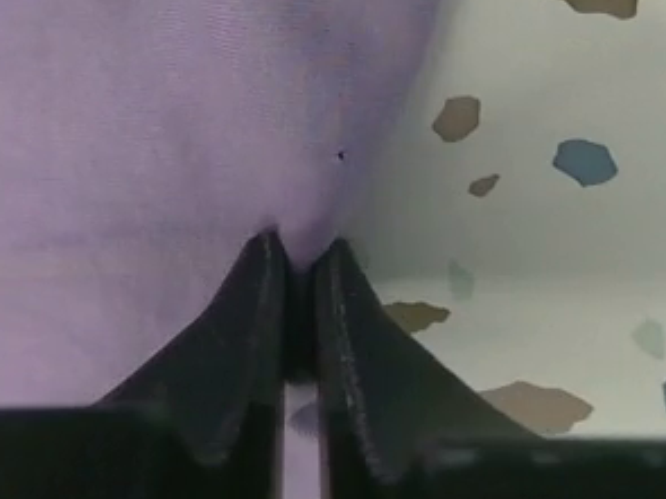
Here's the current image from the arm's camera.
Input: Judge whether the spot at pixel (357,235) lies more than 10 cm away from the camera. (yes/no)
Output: yes
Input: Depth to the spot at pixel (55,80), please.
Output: 14.1 cm
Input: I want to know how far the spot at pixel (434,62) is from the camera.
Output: 13.0 cm
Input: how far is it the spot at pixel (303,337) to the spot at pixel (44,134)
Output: 5.5 cm
